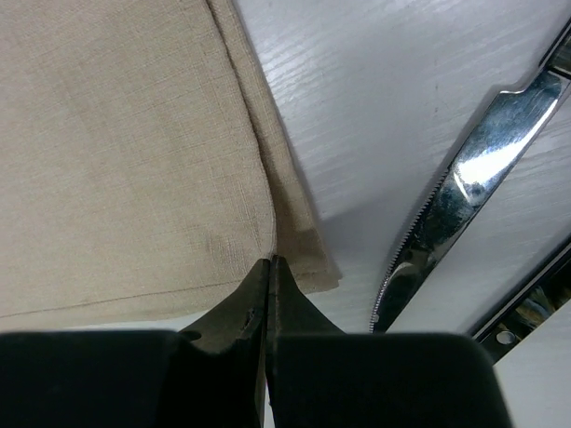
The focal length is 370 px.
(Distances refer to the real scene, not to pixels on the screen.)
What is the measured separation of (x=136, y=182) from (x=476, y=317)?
0.513ft

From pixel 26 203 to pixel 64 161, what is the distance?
0.137ft

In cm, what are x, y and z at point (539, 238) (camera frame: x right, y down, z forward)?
(9.0, 0.9, 12.9)

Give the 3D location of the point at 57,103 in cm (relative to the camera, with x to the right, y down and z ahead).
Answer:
(-10.0, -4.8, 16.0)

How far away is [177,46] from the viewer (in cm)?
13.6

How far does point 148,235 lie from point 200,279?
3.3 centimetres

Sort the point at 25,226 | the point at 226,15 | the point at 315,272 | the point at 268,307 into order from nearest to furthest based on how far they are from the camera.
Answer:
the point at 268,307, the point at 226,15, the point at 315,272, the point at 25,226

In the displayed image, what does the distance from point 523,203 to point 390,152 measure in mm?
49

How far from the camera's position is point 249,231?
0.159 metres

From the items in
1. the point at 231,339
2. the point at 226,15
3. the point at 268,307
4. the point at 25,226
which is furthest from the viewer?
the point at 25,226

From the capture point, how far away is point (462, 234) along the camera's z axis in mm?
137

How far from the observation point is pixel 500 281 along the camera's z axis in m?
0.139

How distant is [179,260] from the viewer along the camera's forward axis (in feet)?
0.582

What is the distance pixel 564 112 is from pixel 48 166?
211mm

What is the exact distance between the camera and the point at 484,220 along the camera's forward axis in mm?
132

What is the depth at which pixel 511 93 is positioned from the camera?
0.113 metres

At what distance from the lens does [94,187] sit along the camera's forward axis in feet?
0.574

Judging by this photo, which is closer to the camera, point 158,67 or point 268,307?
point 268,307

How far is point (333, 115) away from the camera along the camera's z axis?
13.3cm

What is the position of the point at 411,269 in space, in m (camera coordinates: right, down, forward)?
(0.050, 0.022, 0.145)

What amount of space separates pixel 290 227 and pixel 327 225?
0.051ft

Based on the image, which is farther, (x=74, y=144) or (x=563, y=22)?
(x=74, y=144)
